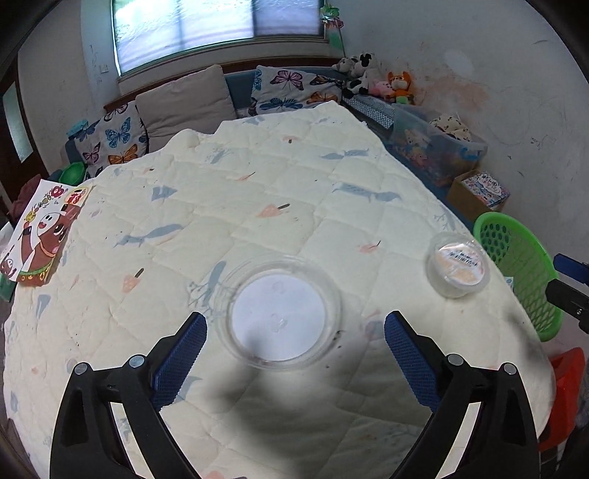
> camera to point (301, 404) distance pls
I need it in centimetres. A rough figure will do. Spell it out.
Thirteen centimetres
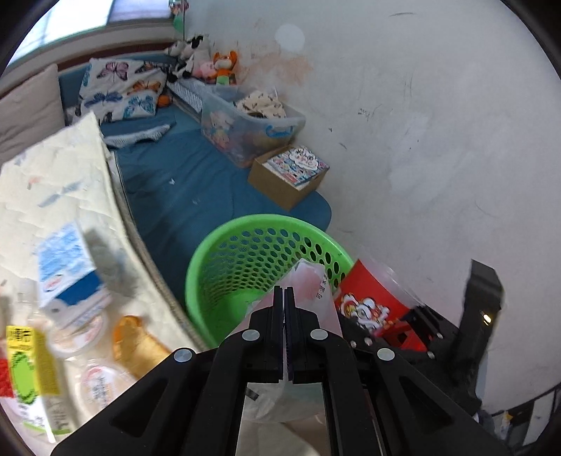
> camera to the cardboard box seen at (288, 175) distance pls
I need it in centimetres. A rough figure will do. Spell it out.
Seventy-nine centimetres
